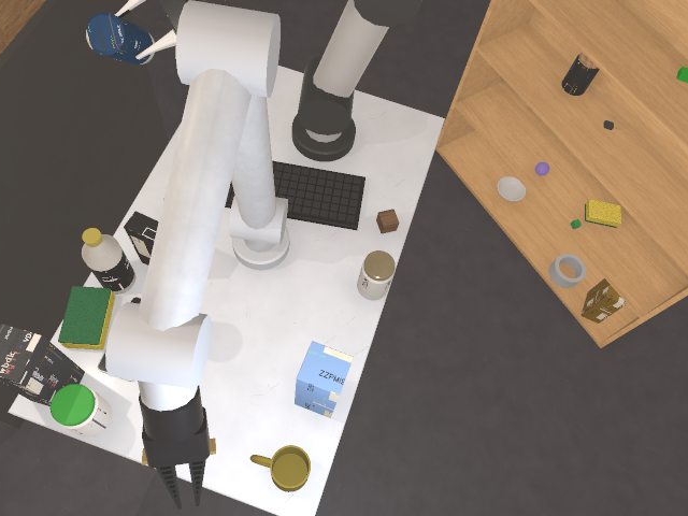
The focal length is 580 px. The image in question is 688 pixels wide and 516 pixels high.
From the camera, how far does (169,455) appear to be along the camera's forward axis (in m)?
0.722

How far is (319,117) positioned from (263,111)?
0.465 metres

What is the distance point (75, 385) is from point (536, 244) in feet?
4.979

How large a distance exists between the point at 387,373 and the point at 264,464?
0.798 meters

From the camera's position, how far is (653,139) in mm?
1550

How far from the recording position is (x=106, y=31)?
1037 millimetres

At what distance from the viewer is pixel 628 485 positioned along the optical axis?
1.655 metres

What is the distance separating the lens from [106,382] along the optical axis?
103.7 cm

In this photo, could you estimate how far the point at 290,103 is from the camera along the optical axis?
1.354m

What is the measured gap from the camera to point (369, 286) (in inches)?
43.13

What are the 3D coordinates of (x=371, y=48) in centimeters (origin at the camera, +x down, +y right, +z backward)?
(-37.2, 4.9, -103.2)

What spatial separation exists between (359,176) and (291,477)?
62.9 centimetres

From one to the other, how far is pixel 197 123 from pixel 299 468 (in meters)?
0.644

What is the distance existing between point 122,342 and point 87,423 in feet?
1.254

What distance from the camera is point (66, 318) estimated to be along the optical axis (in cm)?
104.4

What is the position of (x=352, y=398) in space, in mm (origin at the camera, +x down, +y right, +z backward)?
(258, 15, -1065)

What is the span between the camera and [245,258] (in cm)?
113.2

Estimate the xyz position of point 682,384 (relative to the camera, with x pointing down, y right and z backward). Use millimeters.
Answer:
(390, 1044, -1804)
